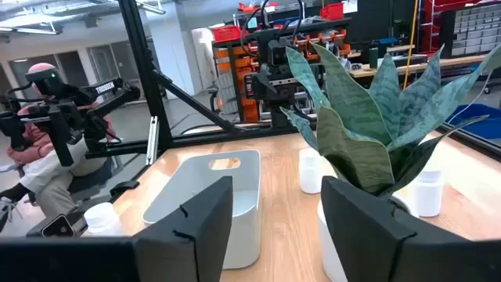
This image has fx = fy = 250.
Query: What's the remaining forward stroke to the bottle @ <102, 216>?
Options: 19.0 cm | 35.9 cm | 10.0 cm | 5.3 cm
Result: 19.0 cm
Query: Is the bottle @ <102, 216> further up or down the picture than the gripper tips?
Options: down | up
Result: down
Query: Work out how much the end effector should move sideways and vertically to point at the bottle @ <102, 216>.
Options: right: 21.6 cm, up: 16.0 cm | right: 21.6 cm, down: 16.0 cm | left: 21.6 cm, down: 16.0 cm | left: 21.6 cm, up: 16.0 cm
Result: left: 21.6 cm, down: 16.0 cm
